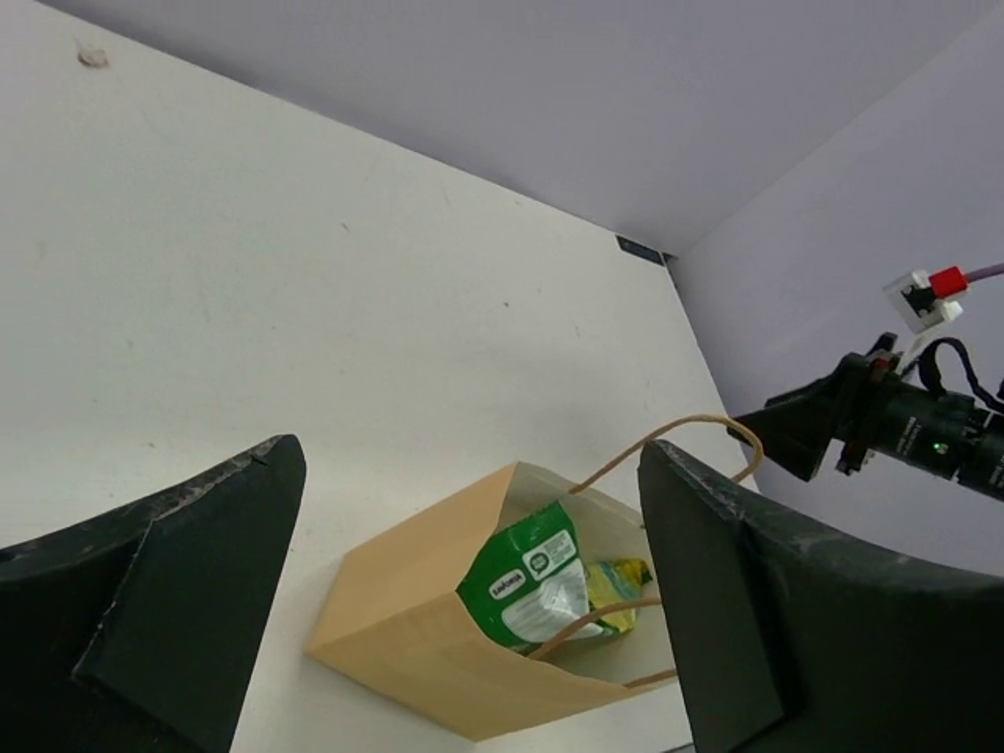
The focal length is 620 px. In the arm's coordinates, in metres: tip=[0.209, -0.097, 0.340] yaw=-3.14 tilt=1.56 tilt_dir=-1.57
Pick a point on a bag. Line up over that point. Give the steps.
Bag: pixel (396, 628)
Where the gripper would land: (158, 694)
Offset right in the image ≈ 0.087 m
Offset up in the image ≈ 0.023 m
Image right, in the arm's axes = (cos(yaw), sin(yaw)) = (cos(-3.14), sin(-3.14)) = (-1.000, -0.002)
Image up, in the arm's axes = (-sin(yaw), cos(yaw)) = (0.002, -1.000)
Move = offset right × image right + offset up × image up = 0.087 × (-1.000, -0.002) + 0.023 × (0.002, -1.000) = (-0.087, -0.023) m
Target = tip + move = (0.209, -0.097) + (-0.087, -0.023) = (0.122, -0.120) m
Distance to move = √((-0.087)² + (-0.023)²) = 0.090 m
Lined up before moving (within 0.02 m)? 0.090 ≥ 0.02, so no
